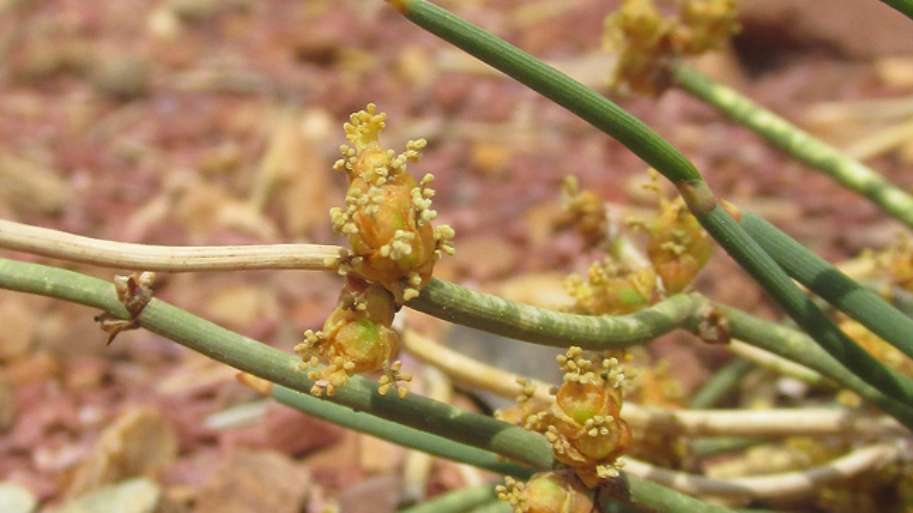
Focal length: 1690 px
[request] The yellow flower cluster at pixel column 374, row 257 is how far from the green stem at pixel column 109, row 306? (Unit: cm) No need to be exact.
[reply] 2
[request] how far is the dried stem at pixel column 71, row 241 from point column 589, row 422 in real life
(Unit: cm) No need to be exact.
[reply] 4
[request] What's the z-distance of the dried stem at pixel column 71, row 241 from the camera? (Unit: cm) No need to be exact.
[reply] 12
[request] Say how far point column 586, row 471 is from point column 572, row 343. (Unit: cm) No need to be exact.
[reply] 1
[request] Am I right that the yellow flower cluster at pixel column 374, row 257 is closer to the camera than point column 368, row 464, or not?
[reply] Yes
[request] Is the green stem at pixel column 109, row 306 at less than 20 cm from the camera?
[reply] Yes
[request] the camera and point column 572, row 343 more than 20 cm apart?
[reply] No
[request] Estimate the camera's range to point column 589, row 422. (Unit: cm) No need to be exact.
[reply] 12
